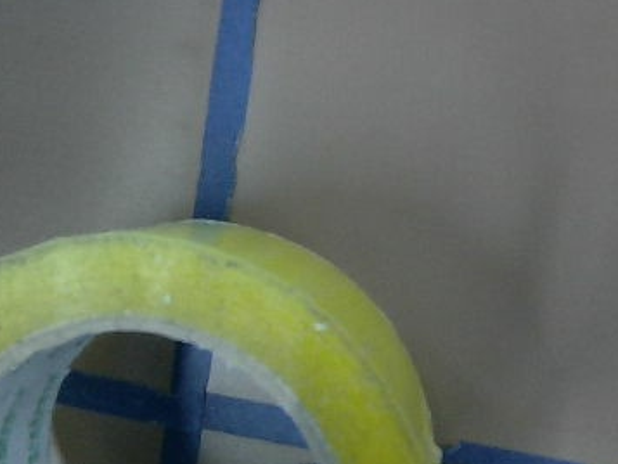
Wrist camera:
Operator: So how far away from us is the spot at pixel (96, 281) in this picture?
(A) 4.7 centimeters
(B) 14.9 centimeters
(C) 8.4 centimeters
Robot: B
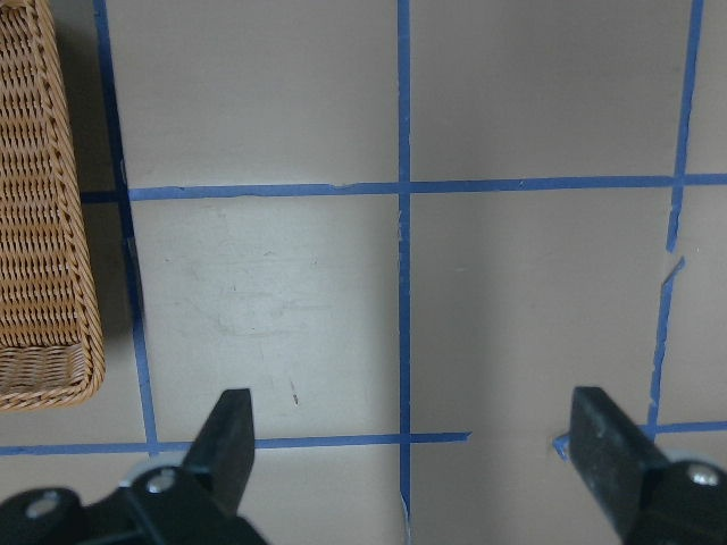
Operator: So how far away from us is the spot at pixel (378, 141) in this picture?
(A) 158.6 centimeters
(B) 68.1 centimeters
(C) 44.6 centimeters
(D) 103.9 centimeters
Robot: C
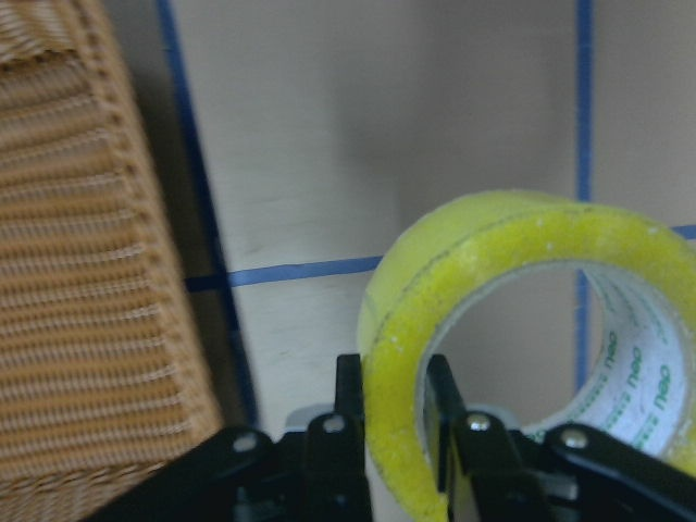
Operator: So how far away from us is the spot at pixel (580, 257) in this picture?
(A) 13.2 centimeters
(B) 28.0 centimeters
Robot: A
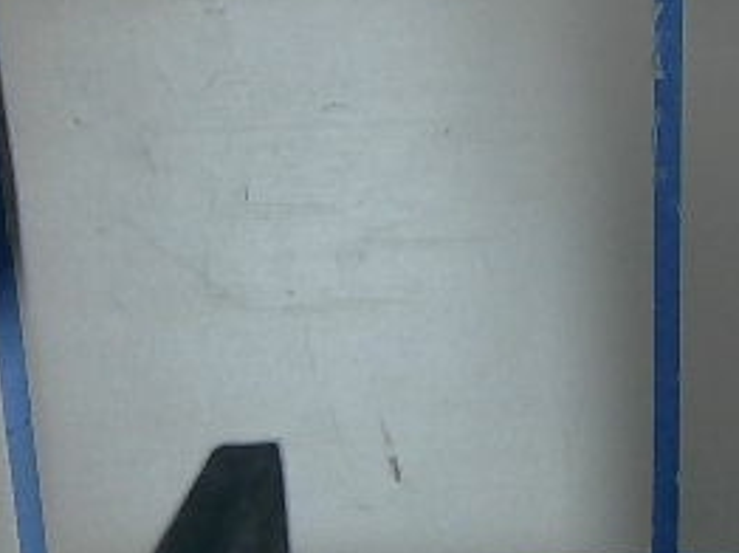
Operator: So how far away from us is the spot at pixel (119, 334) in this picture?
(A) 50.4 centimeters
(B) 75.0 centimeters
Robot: A
